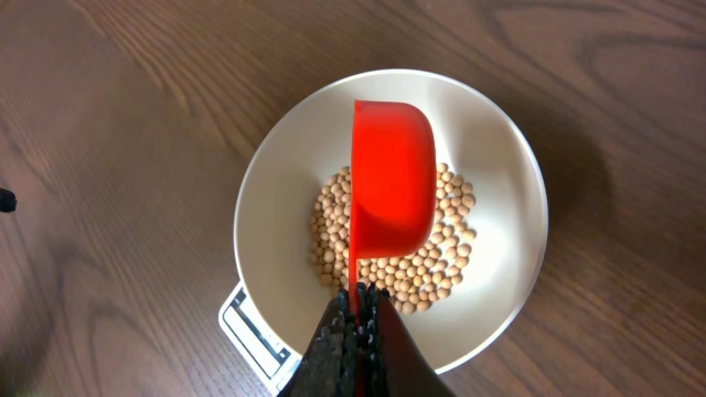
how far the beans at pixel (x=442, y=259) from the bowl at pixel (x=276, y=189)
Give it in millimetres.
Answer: That's roughly 117 mm.
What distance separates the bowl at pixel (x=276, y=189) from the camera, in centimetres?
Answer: Roughly 23.7 cm.
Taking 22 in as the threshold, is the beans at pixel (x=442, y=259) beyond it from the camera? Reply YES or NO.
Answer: NO.
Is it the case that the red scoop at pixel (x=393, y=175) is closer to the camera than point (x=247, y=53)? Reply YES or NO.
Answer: YES.
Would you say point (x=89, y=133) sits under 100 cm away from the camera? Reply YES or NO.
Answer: YES.
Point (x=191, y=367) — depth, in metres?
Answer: About 0.311 m.
